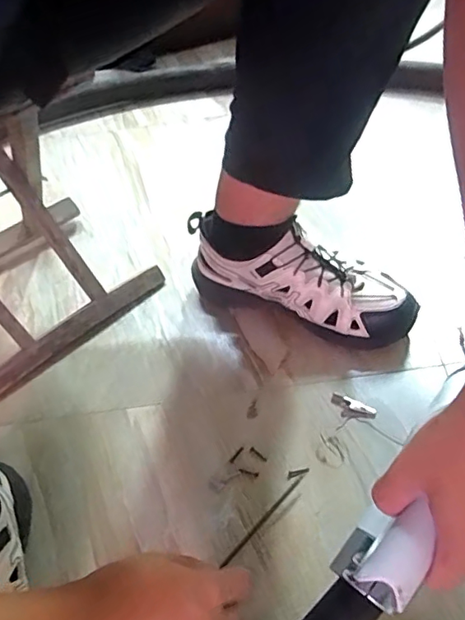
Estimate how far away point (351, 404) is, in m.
0.551
